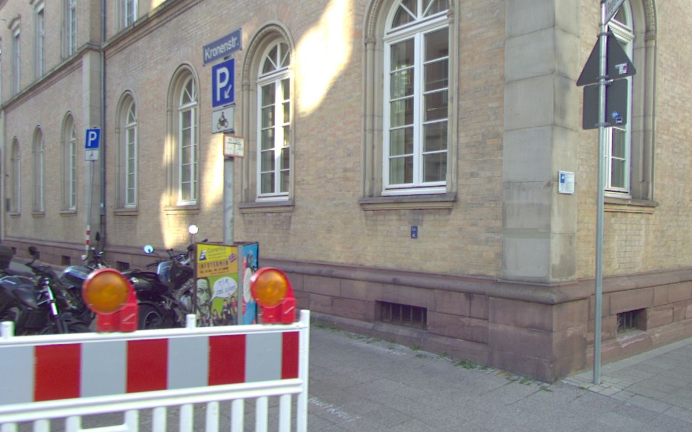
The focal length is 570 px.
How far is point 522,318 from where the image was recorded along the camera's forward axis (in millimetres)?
5724

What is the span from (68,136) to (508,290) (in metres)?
15.0

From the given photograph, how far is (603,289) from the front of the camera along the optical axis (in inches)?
217

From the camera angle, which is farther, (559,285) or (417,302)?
(417,302)

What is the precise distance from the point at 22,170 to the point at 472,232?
746 inches

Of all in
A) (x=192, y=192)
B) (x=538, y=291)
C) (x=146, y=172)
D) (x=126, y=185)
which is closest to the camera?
(x=538, y=291)

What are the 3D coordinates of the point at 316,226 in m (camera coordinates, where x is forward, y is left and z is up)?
(8.40, 0.44, -0.15)

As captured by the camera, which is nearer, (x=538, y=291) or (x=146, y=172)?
(x=538, y=291)

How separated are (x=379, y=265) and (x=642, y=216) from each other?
3274 mm

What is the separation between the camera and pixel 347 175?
25.9 ft

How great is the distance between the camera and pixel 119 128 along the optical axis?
46.8ft

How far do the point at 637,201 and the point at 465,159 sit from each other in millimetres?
2273

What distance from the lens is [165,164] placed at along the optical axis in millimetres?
12078

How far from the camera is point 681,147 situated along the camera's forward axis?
8006 mm

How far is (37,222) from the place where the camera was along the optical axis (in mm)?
18542

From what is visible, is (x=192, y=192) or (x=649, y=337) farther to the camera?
(x=192, y=192)

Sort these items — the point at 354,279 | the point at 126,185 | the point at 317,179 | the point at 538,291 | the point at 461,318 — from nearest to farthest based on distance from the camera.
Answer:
1. the point at 538,291
2. the point at 461,318
3. the point at 354,279
4. the point at 317,179
5. the point at 126,185

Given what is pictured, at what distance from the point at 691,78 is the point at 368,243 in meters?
5.06

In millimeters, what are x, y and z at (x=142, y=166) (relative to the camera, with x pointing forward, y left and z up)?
(12993, 4698, 1096)

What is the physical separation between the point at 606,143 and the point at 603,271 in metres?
1.70

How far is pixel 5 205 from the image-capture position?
21997 mm

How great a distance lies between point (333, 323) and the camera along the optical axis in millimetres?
7822

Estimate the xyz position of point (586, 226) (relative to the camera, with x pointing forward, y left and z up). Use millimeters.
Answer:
(6219, -2560, -112)
